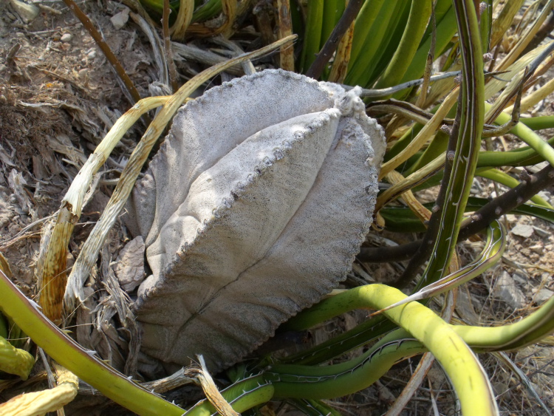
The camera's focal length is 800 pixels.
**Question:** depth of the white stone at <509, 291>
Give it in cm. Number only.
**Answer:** 51.3

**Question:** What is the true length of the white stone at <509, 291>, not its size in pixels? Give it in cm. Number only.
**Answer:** 2.4

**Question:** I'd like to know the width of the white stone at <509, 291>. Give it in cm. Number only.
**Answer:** 1.5

